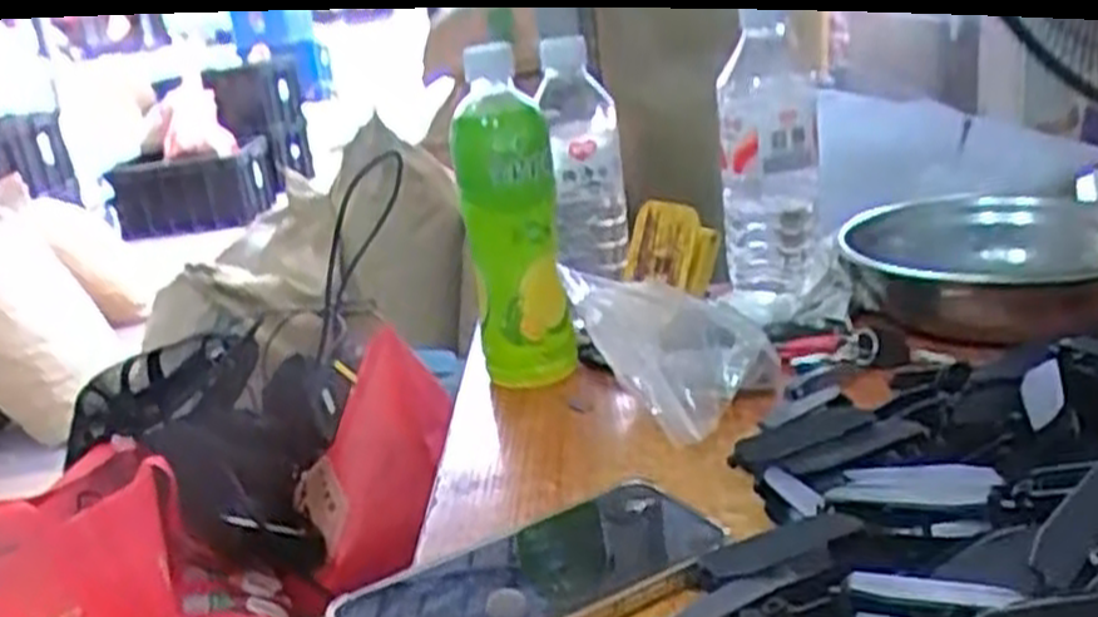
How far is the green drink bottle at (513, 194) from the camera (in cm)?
64.1
